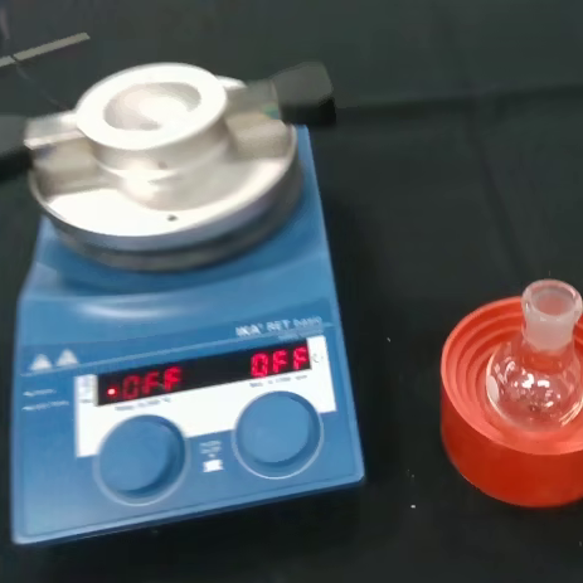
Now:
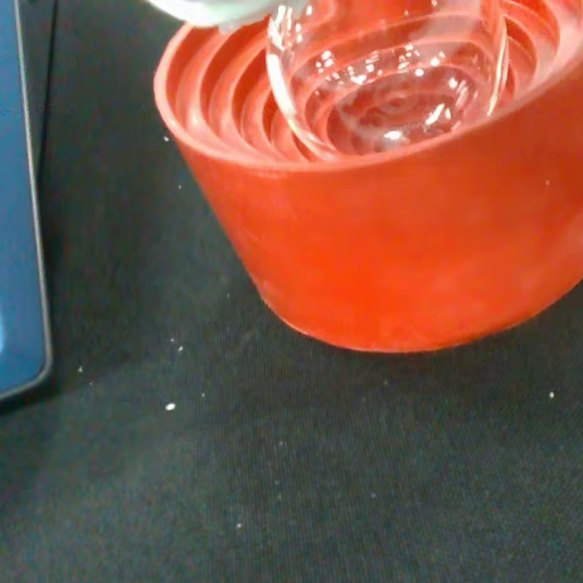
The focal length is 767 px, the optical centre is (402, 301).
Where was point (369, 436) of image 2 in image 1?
[501, 542]
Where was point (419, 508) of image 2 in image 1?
[521, 578]
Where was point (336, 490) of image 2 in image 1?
[488, 563]
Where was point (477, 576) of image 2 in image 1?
out of view
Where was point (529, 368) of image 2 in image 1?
[569, 527]
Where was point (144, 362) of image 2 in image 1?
[395, 477]
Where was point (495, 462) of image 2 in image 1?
[552, 566]
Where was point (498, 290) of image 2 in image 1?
[564, 493]
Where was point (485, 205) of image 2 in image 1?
[572, 469]
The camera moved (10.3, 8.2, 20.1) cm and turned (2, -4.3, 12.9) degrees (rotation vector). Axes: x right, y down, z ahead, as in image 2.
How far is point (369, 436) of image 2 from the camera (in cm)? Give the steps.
Same point in image 1: (501, 542)
Lens distortion: small
Corrected for the turn = (501, 542) rotated by (-2, 4.3, -12.9) degrees = (617, 540)
Parallax in x = 617 - 369 = 248 px
Pixels from centre = 617 - 402 = 215 px
Depth = (focal length * move right - pixels from centre * move ahead) / parallax = (767 * 10.3 - 215 * 20.1) / 248 = (7900.1 - 4321.5) / 248 = 3578.6 / 248 = 14.4 cm
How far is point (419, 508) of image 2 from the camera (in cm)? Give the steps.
Same point in image 1: (521, 578)
Lens distortion: small
Corrected for the turn = (521, 578) rotated by (-2, 4.3, -12.9) degrees = (646, 572)
Parallax in x = 646 - 419 = 227 px
Pixels from centre = 646 - 402 = 244 px
Depth = (focal length * move right - pixels from centre * move ahead) / parallax = (767 * 10.3 - 244 * 20.1) / 227 = (7900.1 - 4904.4) / 227 = 2995.7 / 227 = 13.2 cm
